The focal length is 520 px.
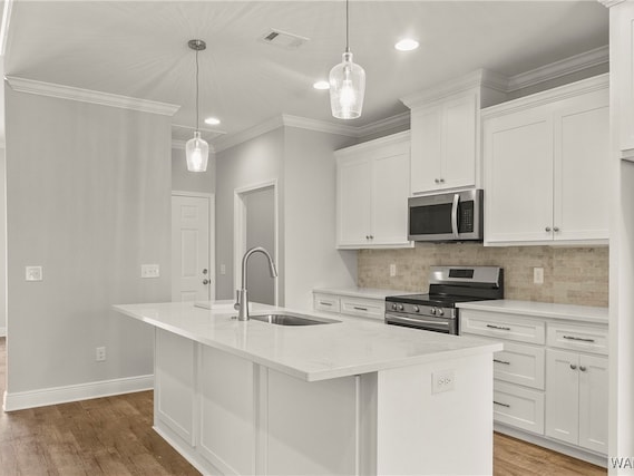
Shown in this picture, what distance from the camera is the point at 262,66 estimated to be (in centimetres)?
374

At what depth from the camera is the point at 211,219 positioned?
6.56 metres

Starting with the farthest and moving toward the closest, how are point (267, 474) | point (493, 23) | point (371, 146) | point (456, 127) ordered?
1. point (371, 146)
2. point (456, 127)
3. point (493, 23)
4. point (267, 474)

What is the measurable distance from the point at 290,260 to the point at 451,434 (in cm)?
320

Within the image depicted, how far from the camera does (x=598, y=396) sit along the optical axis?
2.96m

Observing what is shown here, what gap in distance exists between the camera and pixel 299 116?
16.8ft

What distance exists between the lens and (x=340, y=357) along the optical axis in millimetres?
1846

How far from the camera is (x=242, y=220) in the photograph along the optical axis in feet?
20.0

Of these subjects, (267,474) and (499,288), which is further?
(499,288)

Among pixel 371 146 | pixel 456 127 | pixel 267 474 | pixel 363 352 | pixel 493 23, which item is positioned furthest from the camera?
pixel 371 146

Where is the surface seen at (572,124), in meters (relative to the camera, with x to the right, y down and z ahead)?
(1.62, -0.72, 3.32)

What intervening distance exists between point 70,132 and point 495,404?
12.8 ft

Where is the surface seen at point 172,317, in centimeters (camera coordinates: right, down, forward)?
(-83, 45, 293)

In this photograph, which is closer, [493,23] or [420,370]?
[420,370]

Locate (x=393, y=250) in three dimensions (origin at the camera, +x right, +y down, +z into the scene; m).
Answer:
(0.77, 0.12, 5.17)

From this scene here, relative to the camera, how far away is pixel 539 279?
3.83 metres

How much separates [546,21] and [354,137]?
110 inches

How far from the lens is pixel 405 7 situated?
9.34 feet

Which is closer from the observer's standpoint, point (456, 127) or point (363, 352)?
point (363, 352)

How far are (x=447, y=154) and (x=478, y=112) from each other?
401 millimetres

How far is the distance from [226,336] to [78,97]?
2999 millimetres

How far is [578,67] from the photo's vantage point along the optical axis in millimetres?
3603

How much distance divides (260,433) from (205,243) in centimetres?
443
